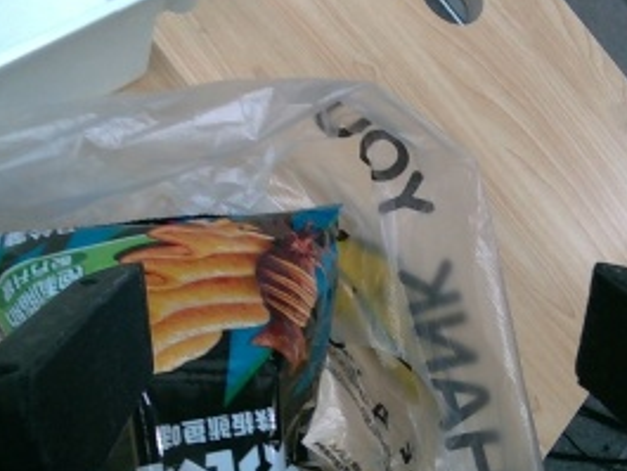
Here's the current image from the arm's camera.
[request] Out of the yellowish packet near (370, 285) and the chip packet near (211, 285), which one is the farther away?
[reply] the yellowish packet
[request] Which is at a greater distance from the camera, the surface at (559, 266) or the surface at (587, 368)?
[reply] the surface at (559, 266)
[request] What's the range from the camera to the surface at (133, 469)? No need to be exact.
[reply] 13 cm
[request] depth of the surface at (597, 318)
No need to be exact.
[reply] 9 cm
